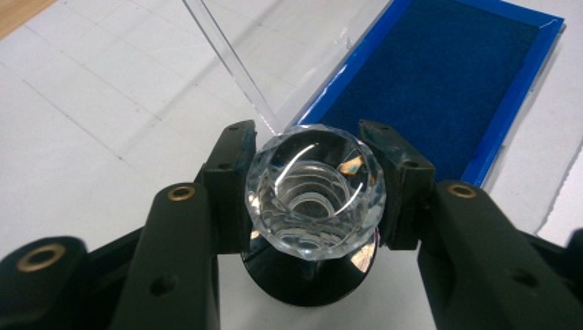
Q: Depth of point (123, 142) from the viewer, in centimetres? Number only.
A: 16.6
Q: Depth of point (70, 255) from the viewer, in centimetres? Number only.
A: 5.9
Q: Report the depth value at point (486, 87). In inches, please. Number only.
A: 5.6
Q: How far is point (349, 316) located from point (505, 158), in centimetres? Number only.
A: 10.4
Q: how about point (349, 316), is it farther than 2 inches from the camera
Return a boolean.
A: True
